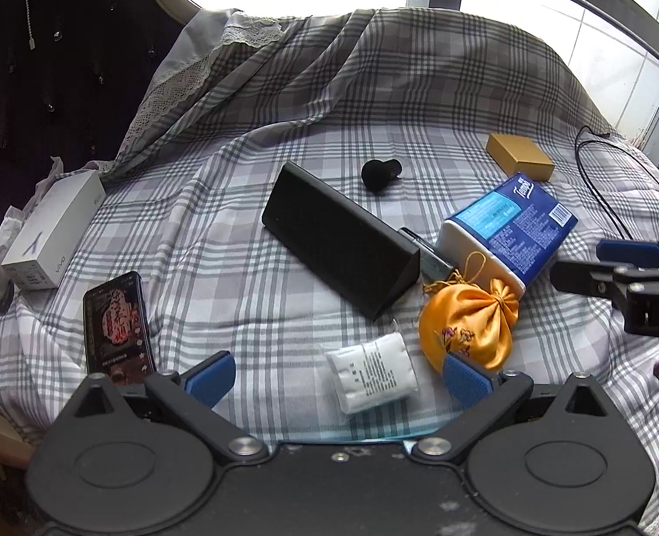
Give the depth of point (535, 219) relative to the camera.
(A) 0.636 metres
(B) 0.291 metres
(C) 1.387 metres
B
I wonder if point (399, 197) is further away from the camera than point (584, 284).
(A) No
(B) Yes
B
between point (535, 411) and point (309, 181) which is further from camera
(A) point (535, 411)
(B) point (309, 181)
B
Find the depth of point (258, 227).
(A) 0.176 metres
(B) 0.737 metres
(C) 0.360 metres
C
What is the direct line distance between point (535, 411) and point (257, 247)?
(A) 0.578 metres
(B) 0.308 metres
B
